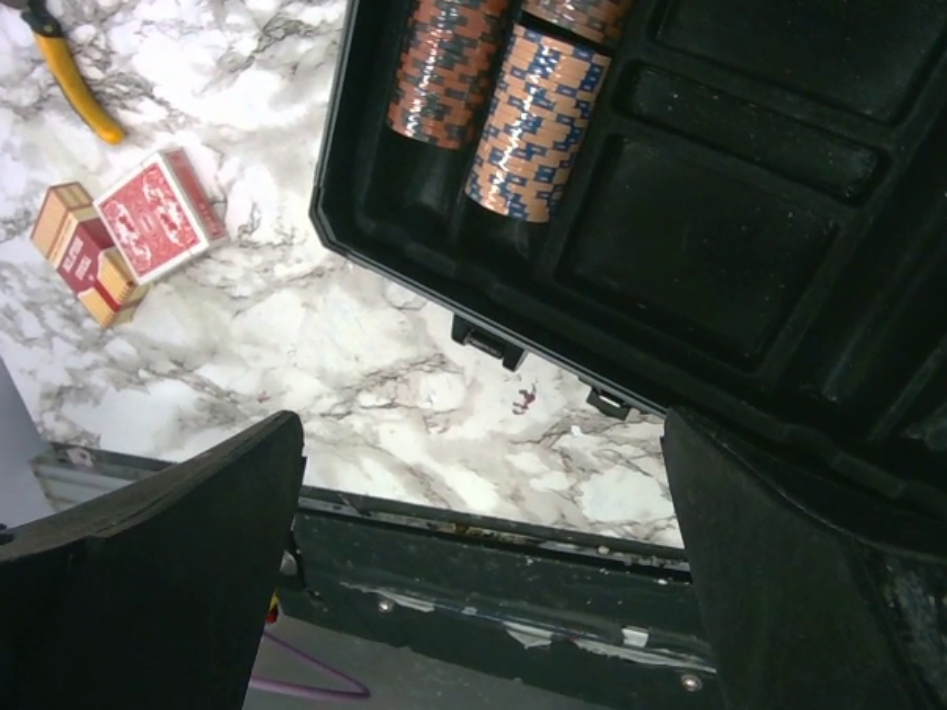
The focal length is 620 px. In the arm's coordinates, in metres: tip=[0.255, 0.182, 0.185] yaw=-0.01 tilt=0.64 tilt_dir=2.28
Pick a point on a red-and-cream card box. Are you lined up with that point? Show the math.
Red-and-cream card box: pixel (159, 214)
Going straight down, the gripper lands at: (641, 267)
Offset right in the picture ≈ -0.318 m
Offset up in the picture ≈ 0.002 m
Picture right, in the arm's axes = (cos(yaw), sin(yaw)) = (cos(-0.01), sin(-0.01)) = (1.000, -0.010)
Picture up, in the arm's axes = (-sin(yaw), cos(yaw)) = (0.010, 1.000)
Move = offset right × picture right + offset up × picture up = -0.318 × (1.000, -0.010) + 0.002 × (0.010, 1.000) = (-0.318, 0.005) m
New position = tip + move = (0.255, 0.182) + (-0.318, 0.005) = (-0.063, 0.187) m
Length of the move = √((-0.318)² + 0.005²) = 0.318 m
Lined up (within 0.02 m)? 0.318 ≥ 0.02, so no
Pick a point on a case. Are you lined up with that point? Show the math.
Case: pixel (770, 253)
Going straight down, the gripper lands at: (641, 267)
Offset right in the picture ≈ 0.052 m
Offset up in the picture ≈ 0.012 m
Picture right, in the arm's axes = (cos(yaw), sin(yaw)) = (cos(-0.01), sin(-0.01)) = (1.000, -0.010)
Picture up, in the arm's axes = (-sin(yaw), cos(yaw)) = (0.010, 1.000)
Move = offset right × picture right + offset up × picture up = 0.052 × (1.000, -0.010) + 0.012 × (0.010, 1.000) = (0.052, 0.011) m
New position = tip + move = (0.255, 0.182) + (0.052, 0.011) = (0.307, 0.193) m
Length of the move = √(0.052² + 0.011²) = 0.053 m
Lined up (within 0.02 m)? 0.053 ≥ 0.02, so no
